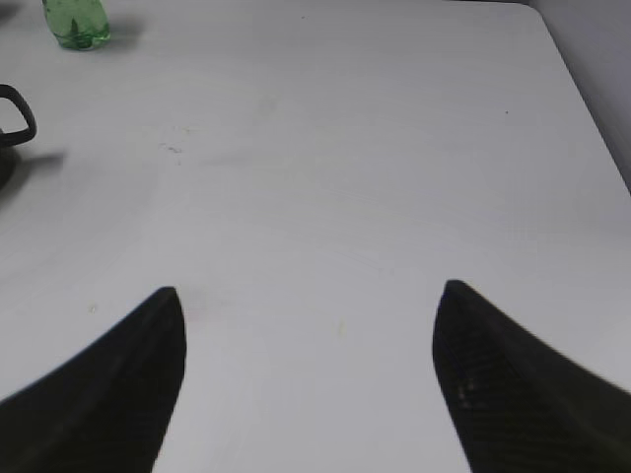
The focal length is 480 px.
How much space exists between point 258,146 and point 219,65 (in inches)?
5.19

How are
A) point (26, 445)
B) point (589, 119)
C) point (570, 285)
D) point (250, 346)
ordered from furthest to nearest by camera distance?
point (589, 119)
point (570, 285)
point (250, 346)
point (26, 445)

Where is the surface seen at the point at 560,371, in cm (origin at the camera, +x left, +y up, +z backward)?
(-4.1, -2.5, -8.1)

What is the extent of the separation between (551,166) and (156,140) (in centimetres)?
36.2

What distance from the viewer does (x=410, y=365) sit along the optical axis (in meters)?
0.324

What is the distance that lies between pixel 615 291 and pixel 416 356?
16.4cm

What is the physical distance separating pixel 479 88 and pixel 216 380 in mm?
390

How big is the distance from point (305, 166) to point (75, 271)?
20.2cm

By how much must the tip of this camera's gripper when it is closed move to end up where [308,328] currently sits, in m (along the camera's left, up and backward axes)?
(0.005, -0.052, -0.217)

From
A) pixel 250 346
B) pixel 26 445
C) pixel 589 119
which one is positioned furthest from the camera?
pixel 589 119

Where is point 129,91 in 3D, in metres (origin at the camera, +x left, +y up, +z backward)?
(0.189, 0.128, -0.490)

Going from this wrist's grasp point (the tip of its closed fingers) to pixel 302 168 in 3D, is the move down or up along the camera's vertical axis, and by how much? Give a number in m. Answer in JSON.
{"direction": "up", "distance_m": 0.071}

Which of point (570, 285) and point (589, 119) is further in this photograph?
point (589, 119)

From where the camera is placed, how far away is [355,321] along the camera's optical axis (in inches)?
13.46

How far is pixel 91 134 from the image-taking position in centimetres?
45.0

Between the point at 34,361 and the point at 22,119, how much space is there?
24.8 cm

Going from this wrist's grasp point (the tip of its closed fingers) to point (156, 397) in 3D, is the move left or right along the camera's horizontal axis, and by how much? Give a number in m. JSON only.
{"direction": "left", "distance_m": 0.032}

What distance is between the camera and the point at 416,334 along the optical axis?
338 millimetres

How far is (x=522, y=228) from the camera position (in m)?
0.398

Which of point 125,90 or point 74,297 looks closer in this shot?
point 74,297

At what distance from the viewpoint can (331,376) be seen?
0.318m

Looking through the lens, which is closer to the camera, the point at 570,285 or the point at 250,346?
the point at 250,346

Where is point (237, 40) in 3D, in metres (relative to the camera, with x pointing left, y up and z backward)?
(0.091, 0.201, -0.550)

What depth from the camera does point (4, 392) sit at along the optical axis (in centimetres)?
30.6

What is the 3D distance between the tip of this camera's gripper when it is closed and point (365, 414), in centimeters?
21.0

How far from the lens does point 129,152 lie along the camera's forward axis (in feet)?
1.435

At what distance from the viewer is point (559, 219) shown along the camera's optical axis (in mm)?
405
